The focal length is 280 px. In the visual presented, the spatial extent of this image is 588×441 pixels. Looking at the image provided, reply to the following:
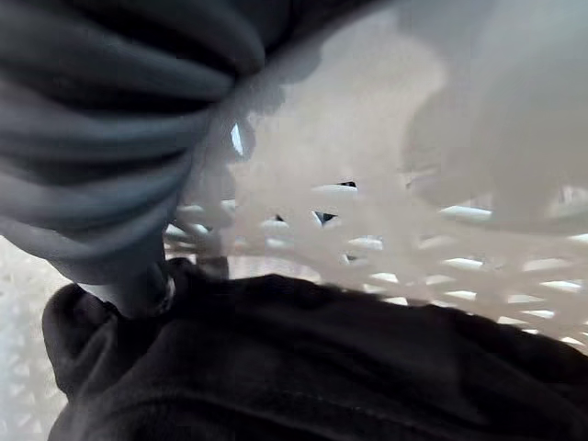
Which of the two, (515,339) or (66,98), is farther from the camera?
(515,339)

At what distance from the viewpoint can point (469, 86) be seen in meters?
0.039

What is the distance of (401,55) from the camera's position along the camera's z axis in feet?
0.128

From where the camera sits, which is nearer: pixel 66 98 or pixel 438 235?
pixel 66 98

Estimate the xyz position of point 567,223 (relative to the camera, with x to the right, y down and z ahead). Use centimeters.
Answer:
(5.8, -0.2, 5.7)

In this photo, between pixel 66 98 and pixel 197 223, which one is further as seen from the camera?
pixel 197 223

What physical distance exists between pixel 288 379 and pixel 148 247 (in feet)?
0.174

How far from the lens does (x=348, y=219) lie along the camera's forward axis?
0.238 feet

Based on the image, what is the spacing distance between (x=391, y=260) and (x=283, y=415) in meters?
0.052

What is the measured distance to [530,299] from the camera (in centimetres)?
8.6

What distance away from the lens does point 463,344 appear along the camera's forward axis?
95 mm

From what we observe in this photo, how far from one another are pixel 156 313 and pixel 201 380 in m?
0.037

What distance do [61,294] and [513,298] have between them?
0.555ft

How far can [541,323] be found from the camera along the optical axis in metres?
0.093

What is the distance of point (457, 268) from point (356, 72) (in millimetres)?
68

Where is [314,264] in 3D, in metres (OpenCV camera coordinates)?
(0.010, 0.011, 0.096)

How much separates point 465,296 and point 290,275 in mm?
60

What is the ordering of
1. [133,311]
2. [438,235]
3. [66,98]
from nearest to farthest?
[66,98] → [438,235] → [133,311]

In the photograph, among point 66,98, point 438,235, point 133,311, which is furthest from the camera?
point 133,311

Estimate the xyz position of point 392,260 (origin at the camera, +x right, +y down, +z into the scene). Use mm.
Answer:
(32, 9, 84)

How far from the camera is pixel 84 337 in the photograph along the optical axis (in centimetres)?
10.3

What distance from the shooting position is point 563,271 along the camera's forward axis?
2.81 inches

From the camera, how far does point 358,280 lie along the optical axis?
0.333 feet
